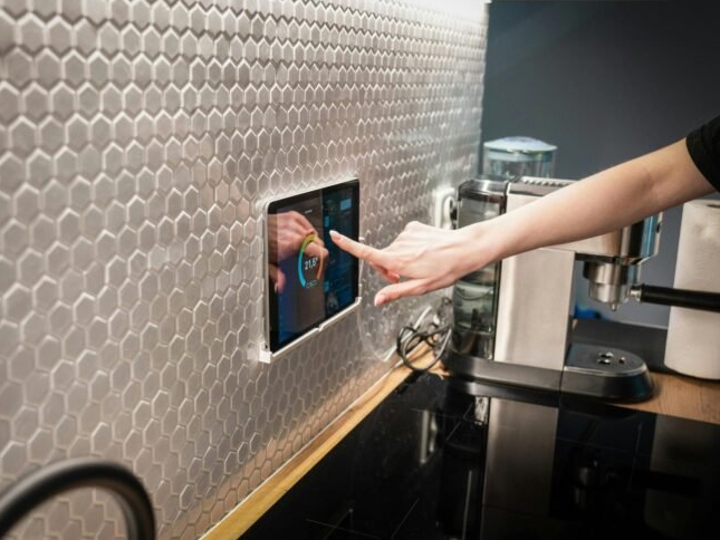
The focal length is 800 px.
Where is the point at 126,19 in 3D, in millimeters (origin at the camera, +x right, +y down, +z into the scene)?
(-193, -208, 665)

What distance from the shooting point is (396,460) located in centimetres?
111

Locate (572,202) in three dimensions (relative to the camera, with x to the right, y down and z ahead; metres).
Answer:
(0.23, -0.07, 0.88)

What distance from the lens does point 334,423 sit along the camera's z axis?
48.1 inches

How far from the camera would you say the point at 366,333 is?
1306 mm

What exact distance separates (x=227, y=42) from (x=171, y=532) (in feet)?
1.67

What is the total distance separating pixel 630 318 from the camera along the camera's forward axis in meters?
2.02

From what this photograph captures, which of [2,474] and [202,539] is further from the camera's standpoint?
[202,539]

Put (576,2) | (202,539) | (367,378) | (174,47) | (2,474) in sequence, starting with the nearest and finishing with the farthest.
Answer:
(2,474), (174,47), (202,539), (367,378), (576,2)

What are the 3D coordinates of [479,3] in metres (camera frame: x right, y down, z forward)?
(0.26, -0.58, 1.75)

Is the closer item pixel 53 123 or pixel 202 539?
pixel 53 123

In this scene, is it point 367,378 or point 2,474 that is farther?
point 367,378

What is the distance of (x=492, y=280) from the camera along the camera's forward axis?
4.63 ft

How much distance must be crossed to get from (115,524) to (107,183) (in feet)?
1.04

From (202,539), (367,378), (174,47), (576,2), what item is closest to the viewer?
(174,47)

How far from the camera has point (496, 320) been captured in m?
1.41

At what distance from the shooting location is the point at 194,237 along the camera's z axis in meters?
0.81

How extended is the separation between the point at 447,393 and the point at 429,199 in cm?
39

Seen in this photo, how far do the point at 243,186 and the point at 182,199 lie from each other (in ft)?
0.39

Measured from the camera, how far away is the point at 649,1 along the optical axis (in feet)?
6.06

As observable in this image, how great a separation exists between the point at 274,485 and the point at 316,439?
156 millimetres

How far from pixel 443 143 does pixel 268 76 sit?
0.76m

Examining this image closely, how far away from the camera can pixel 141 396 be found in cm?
75
